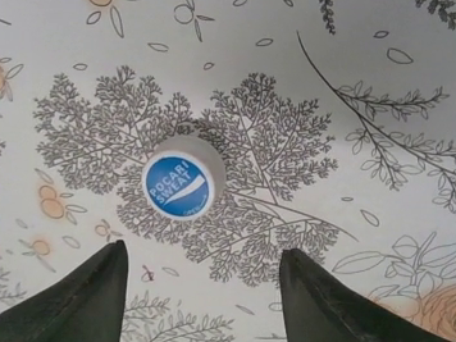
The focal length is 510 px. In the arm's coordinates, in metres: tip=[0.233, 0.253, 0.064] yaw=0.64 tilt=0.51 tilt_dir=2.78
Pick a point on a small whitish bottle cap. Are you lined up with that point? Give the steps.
Small whitish bottle cap: pixel (185, 174)
Spot straight below the gripper: (244, 184)
Offset right in the picture ≈ -0.018 m
Offset up in the picture ≈ 0.009 m
Picture right, in the arm's axes = (cos(yaw), sin(yaw)) = (cos(0.64), sin(0.64)) = (0.802, 0.597)
Picture up, in the arm's axes = (-sin(yaw), cos(yaw)) = (-0.597, 0.802)
Move = offset right × picture right + offset up × picture up = -0.018 × (0.802, 0.597) + 0.009 × (-0.597, 0.802) = (-0.020, -0.004) m
New position = tip + move = (0.233, 0.253) + (-0.020, -0.004) = (0.213, 0.249) m
Length of the move = √((-0.020)² + (-0.004)²) = 0.02040 m
Lined up (within 0.02 m)? 0.02040 ≥ 0.02, so no
